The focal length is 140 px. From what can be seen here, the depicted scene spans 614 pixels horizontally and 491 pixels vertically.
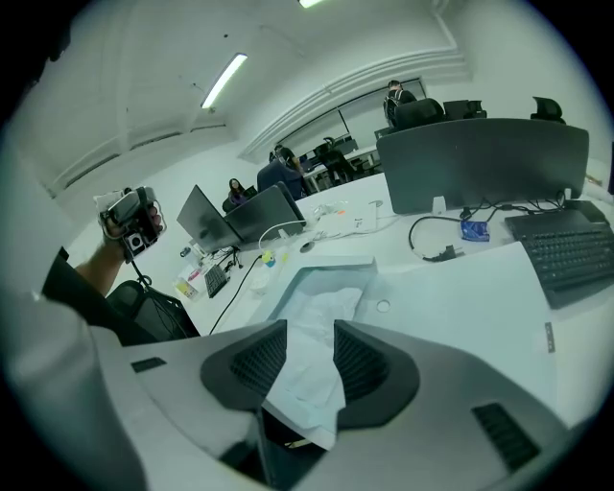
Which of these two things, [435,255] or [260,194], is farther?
[260,194]

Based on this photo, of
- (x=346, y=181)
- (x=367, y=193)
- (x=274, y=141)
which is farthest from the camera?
(x=274, y=141)

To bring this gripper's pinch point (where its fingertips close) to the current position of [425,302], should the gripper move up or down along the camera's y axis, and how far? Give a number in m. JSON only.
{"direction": "down", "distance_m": 0.048}

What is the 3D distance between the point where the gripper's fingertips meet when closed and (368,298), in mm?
229

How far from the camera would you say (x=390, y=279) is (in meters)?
0.292

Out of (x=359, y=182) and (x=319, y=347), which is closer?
(x=319, y=347)

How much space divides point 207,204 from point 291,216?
1.348ft

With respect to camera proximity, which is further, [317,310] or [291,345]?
[317,310]

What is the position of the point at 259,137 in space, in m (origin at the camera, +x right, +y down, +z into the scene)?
(-1.144, -2.522, 2.738)

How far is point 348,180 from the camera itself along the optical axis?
2045mm

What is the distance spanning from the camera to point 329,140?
5.942 ft

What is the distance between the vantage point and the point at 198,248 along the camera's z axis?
1396 mm

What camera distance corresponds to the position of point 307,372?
0.220m

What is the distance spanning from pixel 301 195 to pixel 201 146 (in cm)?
334.4

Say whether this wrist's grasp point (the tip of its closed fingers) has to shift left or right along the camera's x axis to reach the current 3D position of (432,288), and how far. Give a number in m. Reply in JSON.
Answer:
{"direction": "right", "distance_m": 0.245}

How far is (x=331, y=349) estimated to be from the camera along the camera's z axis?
0.237 m

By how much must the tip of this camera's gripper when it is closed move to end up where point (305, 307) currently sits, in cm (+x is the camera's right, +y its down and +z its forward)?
(-0.3, 9.4, 23.5)

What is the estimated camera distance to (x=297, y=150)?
3327mm

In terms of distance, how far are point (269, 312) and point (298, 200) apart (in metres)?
1.123

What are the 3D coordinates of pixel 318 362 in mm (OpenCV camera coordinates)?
(16, 214, 227)

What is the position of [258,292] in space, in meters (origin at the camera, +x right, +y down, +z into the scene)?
(-0.176, 0.156, 0.471)

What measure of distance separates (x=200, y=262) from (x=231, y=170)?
10.238 ft

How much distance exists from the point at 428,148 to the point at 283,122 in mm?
3308

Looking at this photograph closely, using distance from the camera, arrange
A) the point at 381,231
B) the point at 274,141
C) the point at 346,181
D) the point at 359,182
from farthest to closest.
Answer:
the point at 274,141 > the point at 346,181 > the point at 359,182 > the point at 381,231

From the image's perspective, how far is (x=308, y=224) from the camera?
2.308 feet

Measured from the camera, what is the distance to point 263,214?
697mm

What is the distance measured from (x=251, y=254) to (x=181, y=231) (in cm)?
244.7
